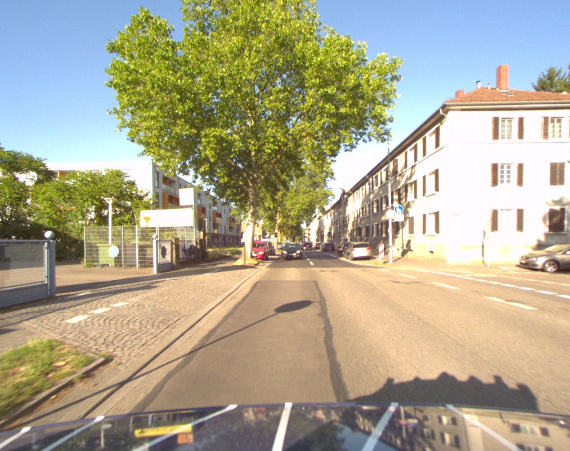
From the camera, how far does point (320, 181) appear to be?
4687cm

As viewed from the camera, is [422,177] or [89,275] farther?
[422,177]

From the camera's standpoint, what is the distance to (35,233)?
78.3ft

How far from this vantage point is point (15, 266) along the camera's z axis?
7254mm

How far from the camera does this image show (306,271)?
16422 mm

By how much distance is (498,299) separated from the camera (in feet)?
27.9

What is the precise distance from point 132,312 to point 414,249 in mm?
22489

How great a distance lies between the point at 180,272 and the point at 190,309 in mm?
8232

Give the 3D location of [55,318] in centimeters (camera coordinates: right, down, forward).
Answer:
(-476, 194, 647)

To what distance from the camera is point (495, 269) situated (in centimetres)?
1658

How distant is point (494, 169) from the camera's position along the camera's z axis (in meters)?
19.4

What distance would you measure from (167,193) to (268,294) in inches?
1690

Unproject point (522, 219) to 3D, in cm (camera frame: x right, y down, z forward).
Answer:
(1459, -35, 1903)

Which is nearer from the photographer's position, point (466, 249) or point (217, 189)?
point (466, 249)

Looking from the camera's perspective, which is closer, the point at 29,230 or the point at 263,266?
the point at 263,266

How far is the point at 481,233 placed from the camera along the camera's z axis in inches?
759

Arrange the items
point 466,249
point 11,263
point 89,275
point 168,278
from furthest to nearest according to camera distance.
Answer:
point 466,249 → point 89,275 → point 168,278 → point 11,263

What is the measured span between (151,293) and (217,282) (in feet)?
10.0

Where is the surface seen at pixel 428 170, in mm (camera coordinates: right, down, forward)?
(10325, -3854, 22575)

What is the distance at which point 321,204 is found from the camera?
45590 mm

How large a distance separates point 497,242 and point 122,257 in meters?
21.9

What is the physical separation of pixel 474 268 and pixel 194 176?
55.0 feet

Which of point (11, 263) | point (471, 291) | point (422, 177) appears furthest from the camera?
point (422, 177)
